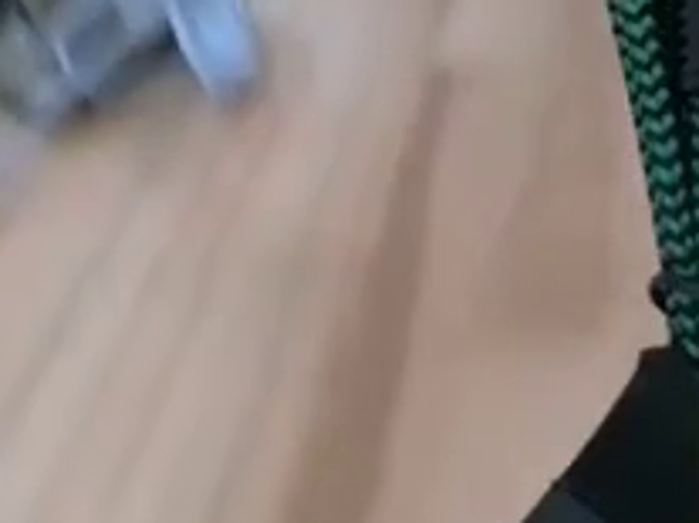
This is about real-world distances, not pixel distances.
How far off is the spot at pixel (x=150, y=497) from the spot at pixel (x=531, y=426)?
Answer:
12.5 cm
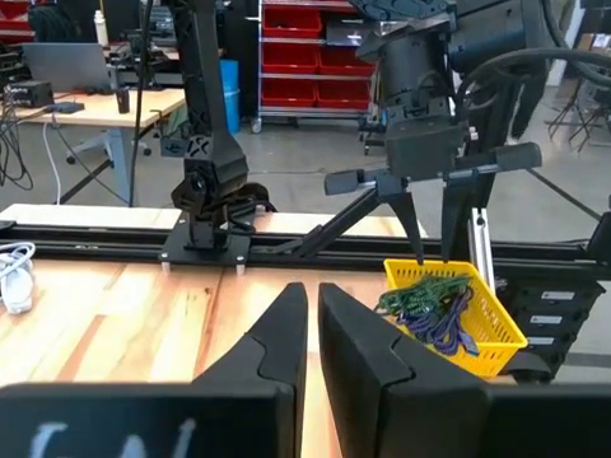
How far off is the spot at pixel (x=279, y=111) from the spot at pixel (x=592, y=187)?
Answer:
281.1 cm
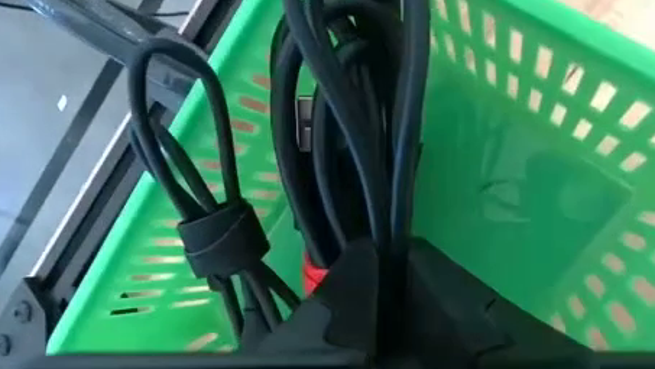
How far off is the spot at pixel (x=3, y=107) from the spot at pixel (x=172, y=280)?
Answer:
185.7 cm
